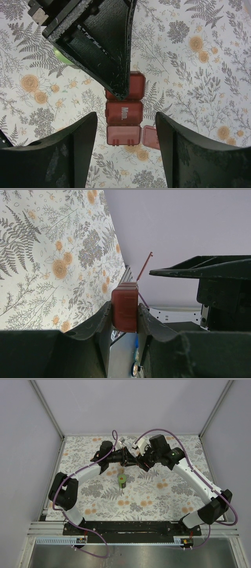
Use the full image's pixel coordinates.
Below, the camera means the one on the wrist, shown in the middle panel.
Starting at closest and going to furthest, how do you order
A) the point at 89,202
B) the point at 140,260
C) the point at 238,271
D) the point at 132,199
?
the point at 238,271 < the point at 89,202 < the point at 132,199 < the point at 140,260

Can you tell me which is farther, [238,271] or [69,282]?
[69,282]

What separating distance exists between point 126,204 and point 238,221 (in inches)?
17.00

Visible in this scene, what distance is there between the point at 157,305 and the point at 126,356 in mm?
359

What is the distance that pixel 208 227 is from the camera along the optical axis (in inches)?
23.70

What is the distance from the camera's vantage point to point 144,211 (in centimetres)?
62.4

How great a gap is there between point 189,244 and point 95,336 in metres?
0.693

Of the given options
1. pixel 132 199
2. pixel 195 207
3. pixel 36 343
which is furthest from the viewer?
pixel 132 199

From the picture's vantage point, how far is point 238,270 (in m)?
0.133

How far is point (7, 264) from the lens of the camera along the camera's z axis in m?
0.253

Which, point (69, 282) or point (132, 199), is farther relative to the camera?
point (132, 199)

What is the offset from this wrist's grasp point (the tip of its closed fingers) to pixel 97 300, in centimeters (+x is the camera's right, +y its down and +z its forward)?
(-9.4, 3.2, 36.5)

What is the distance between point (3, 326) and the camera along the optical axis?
0.805 feet

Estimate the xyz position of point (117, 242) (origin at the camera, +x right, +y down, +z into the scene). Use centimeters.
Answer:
(-4.0, -19.0, 67.9)

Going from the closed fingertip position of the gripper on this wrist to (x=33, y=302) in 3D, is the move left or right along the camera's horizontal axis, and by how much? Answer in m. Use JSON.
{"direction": "left", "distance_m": 0.178}

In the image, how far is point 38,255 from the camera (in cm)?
30.8

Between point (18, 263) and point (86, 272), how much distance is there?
8.11 inches

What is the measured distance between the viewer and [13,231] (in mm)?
262

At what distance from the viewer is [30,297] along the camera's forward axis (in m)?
0.289

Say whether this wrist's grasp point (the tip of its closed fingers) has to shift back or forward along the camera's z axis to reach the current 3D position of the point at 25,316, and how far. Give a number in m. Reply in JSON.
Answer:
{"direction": "forward", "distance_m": 0.131}

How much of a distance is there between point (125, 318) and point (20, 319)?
0.237 metres

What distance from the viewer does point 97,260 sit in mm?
519

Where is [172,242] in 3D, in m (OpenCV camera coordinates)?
(0.206, -0.190, 0.678)

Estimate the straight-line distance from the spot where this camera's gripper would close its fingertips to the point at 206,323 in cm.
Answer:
12.0

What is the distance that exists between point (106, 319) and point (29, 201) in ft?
1.051

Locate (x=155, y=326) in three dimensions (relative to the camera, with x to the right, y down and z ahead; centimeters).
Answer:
(1.7, 2.3, 8.7)

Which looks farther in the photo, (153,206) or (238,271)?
(153,206)
